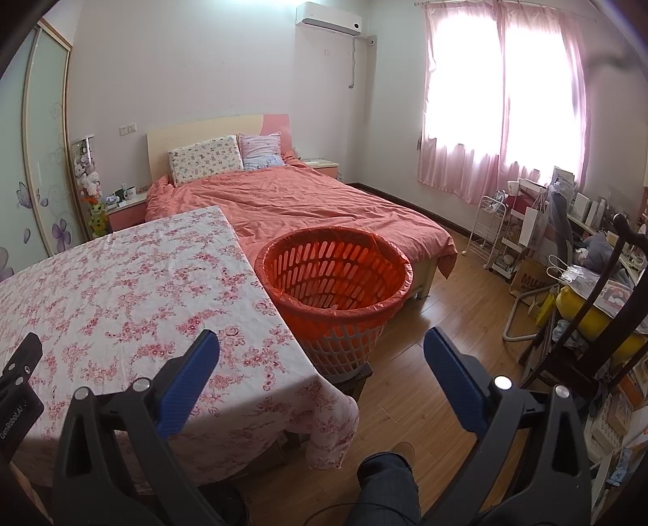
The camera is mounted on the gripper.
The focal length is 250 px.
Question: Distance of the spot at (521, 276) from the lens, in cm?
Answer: roughly 138.6 centimeters

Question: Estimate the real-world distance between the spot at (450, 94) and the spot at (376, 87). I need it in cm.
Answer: roughly 108.8 centimeters

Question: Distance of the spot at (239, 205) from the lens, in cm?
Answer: roughly 139.8 centimeters

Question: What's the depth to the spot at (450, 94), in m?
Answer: roughly 1.820 meters

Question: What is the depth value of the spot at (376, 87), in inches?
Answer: roughly 100.2 inches

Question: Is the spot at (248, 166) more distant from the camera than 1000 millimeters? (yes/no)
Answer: yes

